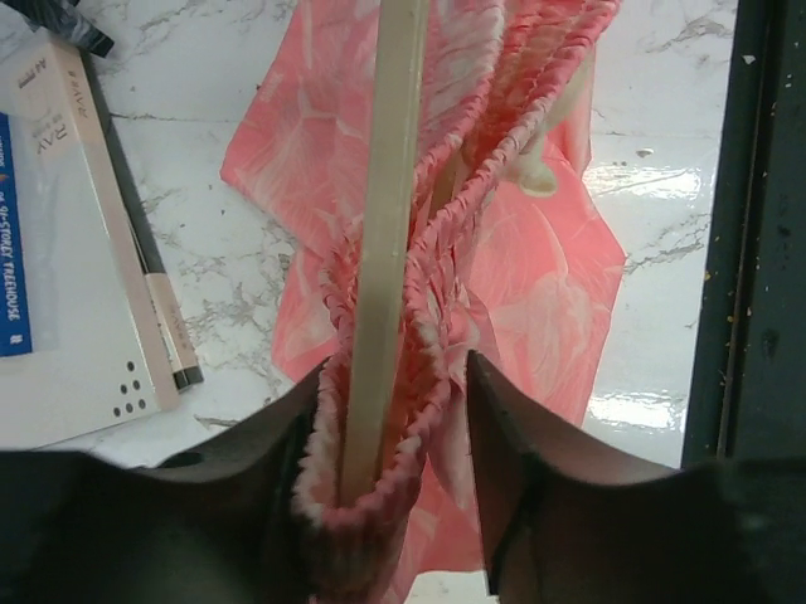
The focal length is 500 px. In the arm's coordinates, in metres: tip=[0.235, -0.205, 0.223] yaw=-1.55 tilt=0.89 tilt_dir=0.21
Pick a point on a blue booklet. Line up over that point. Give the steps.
Blue booklet: at (15, 321)
Going straight down, the gripper lands at: (475, 326)
Error right in the picture ≈ -0.365 m
Error up in the picture ≈ 0.004 m
Picture right, in the arm's axes = (cos(yaw), sin(yaw)) = (cos(-1.55), sin(-1.55)) = (0.021, -1.000)
Picture up, in the arm's axes = (-sin(yaw), cos(yaw)) = (1.000, 0.021)
Move = error right × picture right + error up × picture up = -0.365 × (0.021, -1.000) + 0.004 × (1.000, 0.021) = (-0.004, 0.365) m
New position = tip + move = (0.235, -0.205) + (-0.004, 0.365) = (0.231, 0.160) m
Length of the move = √((-0.004)² + 0.365²) = 0.365 m
Lined up already (within 0.02 m)? 0.365 ≥ 0.02, so no
